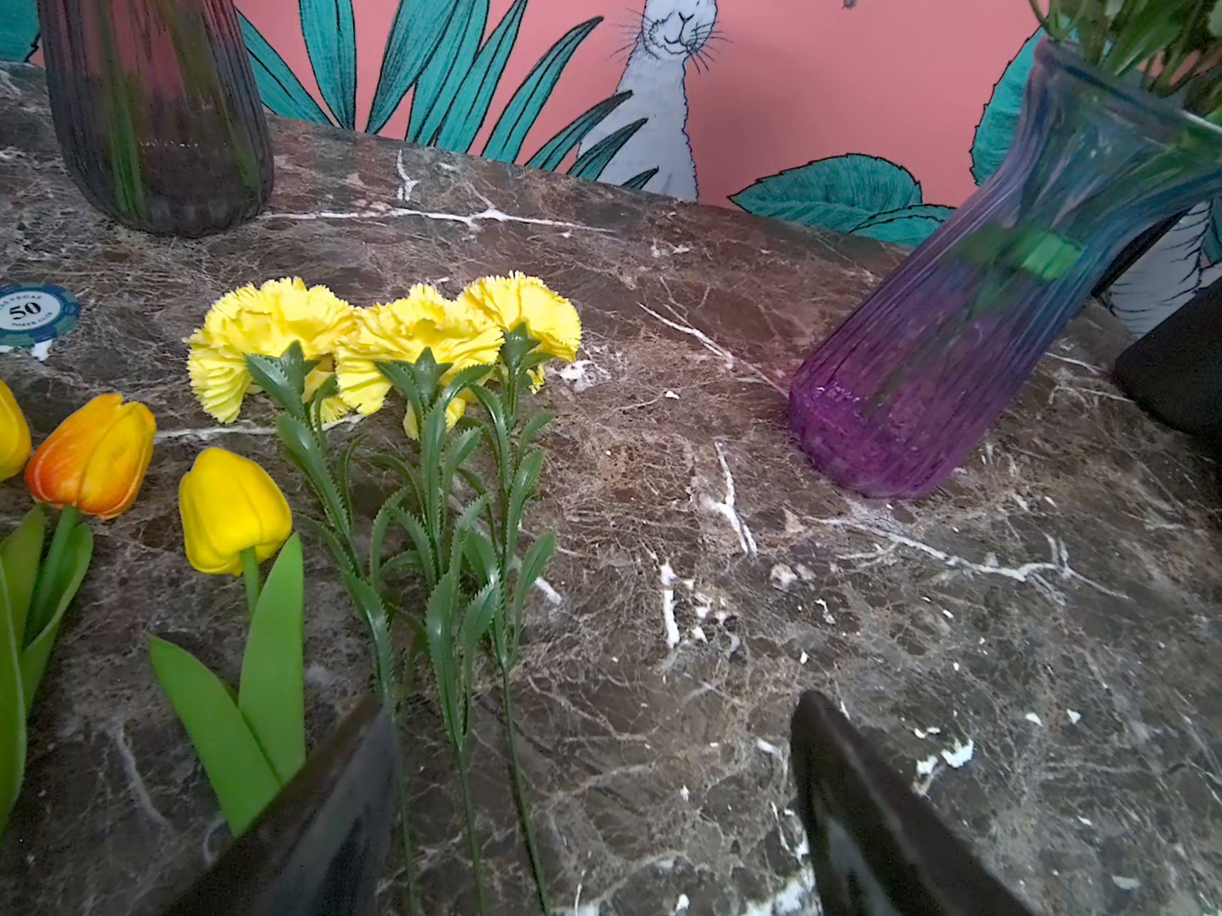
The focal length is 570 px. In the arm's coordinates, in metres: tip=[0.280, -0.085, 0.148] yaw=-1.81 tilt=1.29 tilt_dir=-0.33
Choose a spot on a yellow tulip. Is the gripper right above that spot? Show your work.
Yellow tulip: at (233, 504)
Where the gripper would land: (468, 875)
Gap right in the image ≈ -0.104 m
Gap up in the image ≈ 0.091 m
Image right, in the arm's axes = (cos(yaw), sin(yaw)) = (cos(-1.81), sin(-1.81)) = (-0.237, -0.972)
Image up, in the arm's axes = (-sin(yaw), cos(yaw)) = (0.972, -0.237)
Move = gap right × image right + gap up × image up = -0.104 × (-0.237, -0.972) + 0.091 × (0.972, -0.237) = (0.113, 0.080) m
Goal = tip + move = (0.280, -0.085) + (0.113, 0.080) = (0.393, -0.005) m
Length of the move = √(0.113² + 0.080²) = 0.138 m
Lined up (within 0.02 m)? 0.138 ≥ 0.02, so no
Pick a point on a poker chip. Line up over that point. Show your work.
Poker chip: at (24, 314)
Where the gripper would land: (468, 875)
Gap right in the image ≈ -0.238 m
Gap up in the image ≈ 0.186 m
Image right, in the arm's axes = (cos(yaw), sin(yaw)) = (cos(-1.81), sin(-1.81)) = (-0.237, -0.972)
Image up, in the arm's axes = (-sin(yaw), cos(yaw)) = (0.972, -0.237)
Move = gap right × image right + gap up × image up = -0.238 × (-0.237, -0.972) + 0.186 × (0.972, -0.237) = (0.237, 0.187) m
Goal = tip + move = (0.280, -0.085) + (0.237, 0.187) = (0.517, 0.102) m
Length of the move = √(0.237² + 0.187²) = 0.302 m
Lined up before moving (within 0.02 m)? 0.302 ≥ 0.02, so no
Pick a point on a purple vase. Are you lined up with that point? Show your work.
Purple vase: at (904, 384)
Where the gripper would land: (468, 875)
Gap right in the image ≈ 0.193 m
Gap up in the image ≈ 0.192 m
Image right, in the arm's axes = (cos(yaw), sin(yaw)) = (cos(-1.81), sin(-1.81)) = (-0.237, -0.972)
Image up, in the arm's axes = (-sin(yaw), cos(yaw)) = (0.972, -0.237)
Move = gap right × image right + gap up × image up = 0.193 × (-0.237, -0.972) + 0.192 × (0.972, -0.237) = (0.141, -0.233) m
Goal = tip + move = (0.280, -0.085) + (0.141, -0.233) = (0.421, -0.318) m
Length of the move = √(0.141² + (-0.233)²) = 0.272 m
Lined up (within 0.02 m)? 0.272 ≥ 0.02, so no
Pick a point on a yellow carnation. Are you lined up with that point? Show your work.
Yellow carnation: at (515, 300)
Where the gripper would land: (468, 875)
Gap right in the image ≈ -0.016 m (as if seen from straight overhead; perspective puts the point's pixel right of the landing spot)
Gap up in the image ≈ 0.215 m
Image right, in the arm's axes = (cos(yaw), sin(yaw)) = (cos(-1.81), sin(-1.81)) = (-0.237, -0.972)
Image up, in the arm's axes = (-sin(yaw), cos(yaw)) = (0.972, -0.237)
Move = gap right × image right + gap up × image up = -0.016 × (-0.237, -0.972) + 0.215 × (0.972, -0.237) = (0.213, -0.035) m
Goal = tip + move = (0.280, -0.085) + (0.213, -0.035) = (0.493, -0.120) m
Length of the move = √(0.213² + (-0.035)²) = 0.216 m
Lined up (within 0.02 m)? 0.216 ≥ 0.02, so no
